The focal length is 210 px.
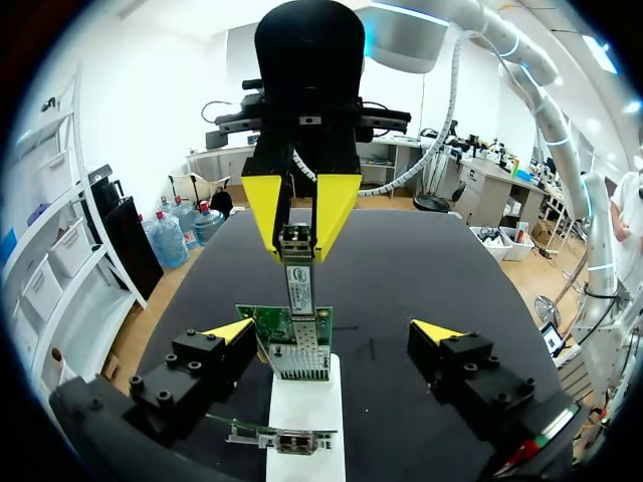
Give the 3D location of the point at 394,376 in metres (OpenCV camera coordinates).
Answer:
(0.078, 0.163, 0.219)

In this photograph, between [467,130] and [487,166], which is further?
[467,130]

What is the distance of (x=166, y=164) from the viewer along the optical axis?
1.670m

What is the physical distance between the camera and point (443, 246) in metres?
0.443

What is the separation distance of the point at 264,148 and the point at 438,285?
0.357m

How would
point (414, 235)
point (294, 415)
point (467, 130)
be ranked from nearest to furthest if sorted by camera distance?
point (294, 415) < point (414, 235) < point (467, 130)

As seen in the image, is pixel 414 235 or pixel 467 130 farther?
pixel 467 130

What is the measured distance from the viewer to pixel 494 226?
5.301 ft

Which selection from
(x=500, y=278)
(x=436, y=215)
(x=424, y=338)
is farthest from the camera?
(x=436, y=215)

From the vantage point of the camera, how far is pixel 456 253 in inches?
16.61

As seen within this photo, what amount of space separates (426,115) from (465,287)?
9.204ft

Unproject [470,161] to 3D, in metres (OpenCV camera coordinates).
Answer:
(1.344, -0.817, 1.603)

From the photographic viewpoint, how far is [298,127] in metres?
0.129

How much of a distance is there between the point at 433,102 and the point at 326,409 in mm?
3160

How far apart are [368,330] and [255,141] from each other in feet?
7.938

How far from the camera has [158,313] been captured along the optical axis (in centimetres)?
103.0

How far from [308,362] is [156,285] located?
1755 millimetres

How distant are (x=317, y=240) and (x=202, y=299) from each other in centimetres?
31.9

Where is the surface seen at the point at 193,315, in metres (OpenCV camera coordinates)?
(-0.225, 0.115, 0.278)

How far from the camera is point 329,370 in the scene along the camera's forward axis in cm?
18.6

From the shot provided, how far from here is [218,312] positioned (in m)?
0.291

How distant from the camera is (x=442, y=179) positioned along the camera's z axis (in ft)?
6.592

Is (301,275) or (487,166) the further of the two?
(487,166)
